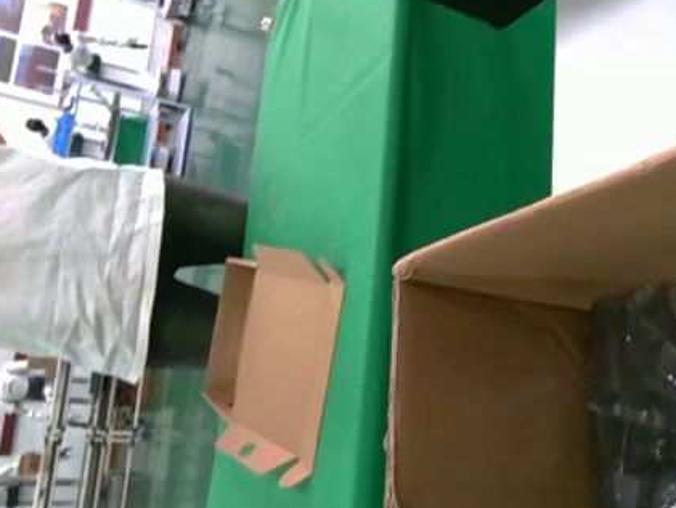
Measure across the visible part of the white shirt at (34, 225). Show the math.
True size ~ 33.1 cm
Edge pixels: (17, 349), (45, 155)
Size in pixels = sqrt((45 - 17)**2 + (349 - 155)**2) = 196 px
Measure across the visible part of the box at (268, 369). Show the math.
True size ~ 29.7 cm
Edge pixels: (252, 469), (289, 251)
Size in pixels = sqrt((289 - 252)**2 + (469 - 251)**2) = 221 px
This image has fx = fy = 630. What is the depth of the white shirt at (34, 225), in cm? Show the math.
Distance = focal length * true size / size in pixels = 630 * 33.1 / 196 = 106.4 cm
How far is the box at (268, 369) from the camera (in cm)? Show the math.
Distance = focal length * true size / size in pixels = 630 * 29.7 / 221 = 84.7 cm
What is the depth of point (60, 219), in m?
1.038
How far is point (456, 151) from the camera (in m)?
0.780
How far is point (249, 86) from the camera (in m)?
4.766
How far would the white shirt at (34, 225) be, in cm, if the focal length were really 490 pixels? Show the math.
Distance = focal length * true size / size in pixels = 490 * 33.1 / 196 = 82.8 cm
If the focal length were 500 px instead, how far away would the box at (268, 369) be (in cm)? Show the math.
Distance = focal length * true size / size in pixels = 500 * 29.7 / 221 = 67.2 cm
